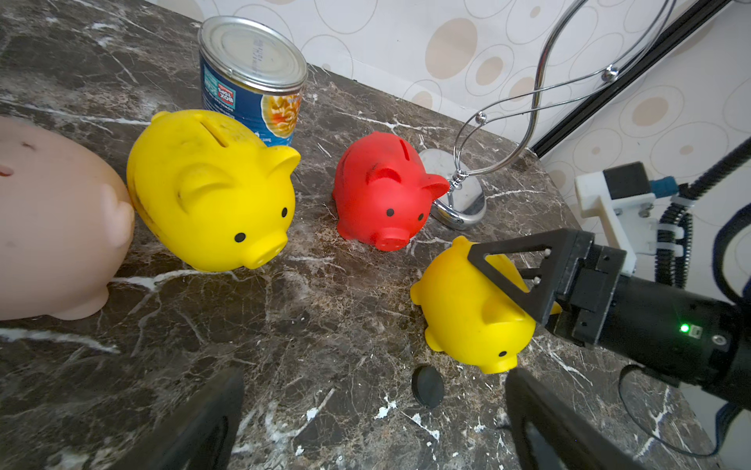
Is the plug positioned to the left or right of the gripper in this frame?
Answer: Confirmed: right.
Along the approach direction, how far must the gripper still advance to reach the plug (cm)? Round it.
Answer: The plug is 10 cm ahead.
